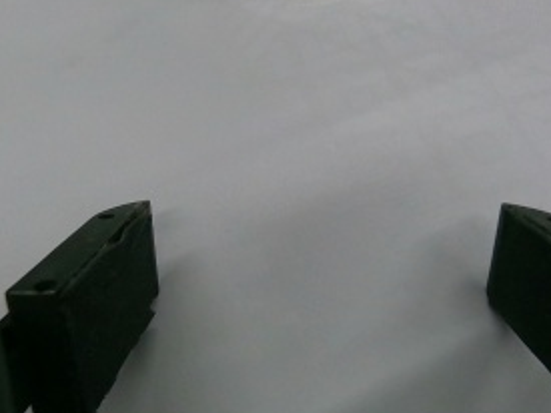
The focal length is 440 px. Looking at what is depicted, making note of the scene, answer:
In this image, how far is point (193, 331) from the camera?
10.4cm

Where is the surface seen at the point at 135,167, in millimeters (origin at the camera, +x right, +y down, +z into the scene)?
(-41, -11, 126)

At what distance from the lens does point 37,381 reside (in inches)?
2.54

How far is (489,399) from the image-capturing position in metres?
0.10

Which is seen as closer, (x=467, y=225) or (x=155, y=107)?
(x=467, y=225)

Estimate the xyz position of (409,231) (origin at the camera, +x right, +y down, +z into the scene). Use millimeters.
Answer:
(36, 7, 115)

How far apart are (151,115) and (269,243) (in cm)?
5.7

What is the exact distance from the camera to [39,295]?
61 mm

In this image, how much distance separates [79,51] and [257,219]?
90mm

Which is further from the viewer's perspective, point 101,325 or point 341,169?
point 341,169

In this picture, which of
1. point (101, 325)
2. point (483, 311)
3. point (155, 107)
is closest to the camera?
point (101, 325)

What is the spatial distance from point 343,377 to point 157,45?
0.398 ft

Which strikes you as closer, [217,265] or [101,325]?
[101,325]

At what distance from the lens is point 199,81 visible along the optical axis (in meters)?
0.14

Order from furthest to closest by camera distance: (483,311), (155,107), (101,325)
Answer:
(155,107)
(483,311)
(101,325)

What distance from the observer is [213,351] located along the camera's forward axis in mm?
102

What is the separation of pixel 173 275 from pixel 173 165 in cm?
3.4

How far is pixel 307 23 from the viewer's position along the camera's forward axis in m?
0.15

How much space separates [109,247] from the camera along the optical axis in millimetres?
74

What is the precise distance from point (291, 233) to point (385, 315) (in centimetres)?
3.1

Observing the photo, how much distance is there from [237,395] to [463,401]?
5.0 centimetres

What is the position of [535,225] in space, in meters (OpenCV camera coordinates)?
(0.048, 0.003, 0.079)

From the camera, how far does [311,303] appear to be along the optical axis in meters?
0.11
